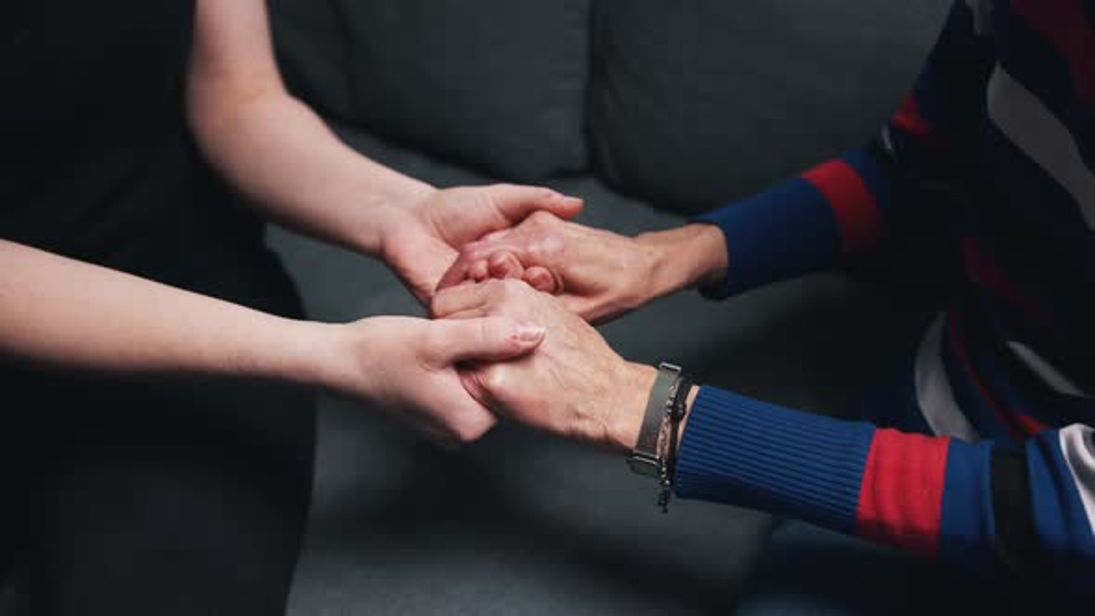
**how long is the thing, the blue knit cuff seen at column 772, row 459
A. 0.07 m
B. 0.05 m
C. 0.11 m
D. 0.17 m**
C

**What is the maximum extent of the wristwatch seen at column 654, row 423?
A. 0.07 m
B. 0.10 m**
A

